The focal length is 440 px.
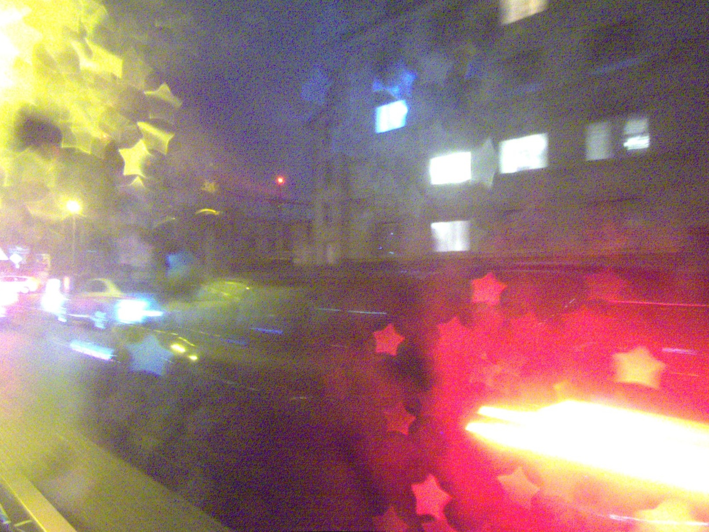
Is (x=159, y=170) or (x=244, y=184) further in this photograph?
(x=159, y=170)

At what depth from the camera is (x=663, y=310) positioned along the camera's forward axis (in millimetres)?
1612

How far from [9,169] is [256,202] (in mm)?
13777

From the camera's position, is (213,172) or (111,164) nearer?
(213,172)

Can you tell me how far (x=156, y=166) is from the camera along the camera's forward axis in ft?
84.6

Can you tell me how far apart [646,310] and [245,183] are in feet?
56.1

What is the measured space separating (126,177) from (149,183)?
3.46 metres

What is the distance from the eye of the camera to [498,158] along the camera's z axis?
18.2 m

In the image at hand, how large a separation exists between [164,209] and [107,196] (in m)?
32.1

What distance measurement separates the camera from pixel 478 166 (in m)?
18.7

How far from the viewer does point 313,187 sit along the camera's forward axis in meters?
35.4

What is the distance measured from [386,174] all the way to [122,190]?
14044 mm

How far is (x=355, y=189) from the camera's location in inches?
899

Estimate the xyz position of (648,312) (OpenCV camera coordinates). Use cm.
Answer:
(104, 16, 161)

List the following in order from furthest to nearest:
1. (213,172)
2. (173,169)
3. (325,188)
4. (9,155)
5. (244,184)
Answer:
(325,188) → (173,169) → (9,155) → (244,184) → (213,172)

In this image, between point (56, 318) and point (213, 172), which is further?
point (213, 172)

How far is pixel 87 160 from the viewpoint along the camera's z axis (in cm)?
2542

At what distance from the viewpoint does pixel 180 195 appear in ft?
54.7

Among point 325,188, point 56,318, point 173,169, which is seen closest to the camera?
point 56,318

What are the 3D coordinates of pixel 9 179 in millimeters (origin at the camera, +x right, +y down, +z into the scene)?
(-16921, -4112, 21011)

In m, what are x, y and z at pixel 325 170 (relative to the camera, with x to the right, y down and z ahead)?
(-2.31, -7.17, 33.92)

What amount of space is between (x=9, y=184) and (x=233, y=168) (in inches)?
478

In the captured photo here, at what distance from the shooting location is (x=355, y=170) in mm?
22865
